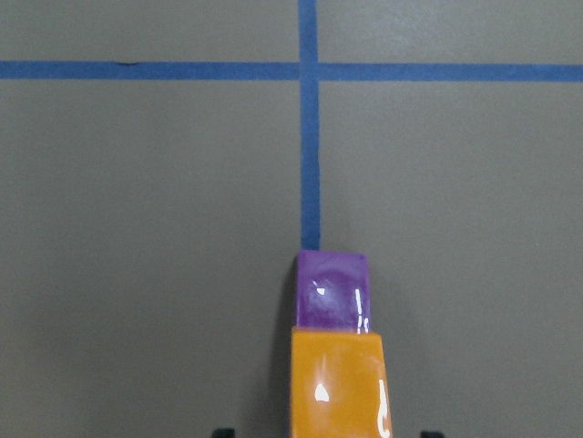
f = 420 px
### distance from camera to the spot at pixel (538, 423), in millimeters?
About 201mm

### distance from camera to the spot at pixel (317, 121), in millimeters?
About 220mm

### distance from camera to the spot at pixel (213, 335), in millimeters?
About 202mm

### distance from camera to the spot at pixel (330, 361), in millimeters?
About 152mm

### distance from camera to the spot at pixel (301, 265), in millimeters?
About 184mm

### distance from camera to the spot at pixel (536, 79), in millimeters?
About 227mm

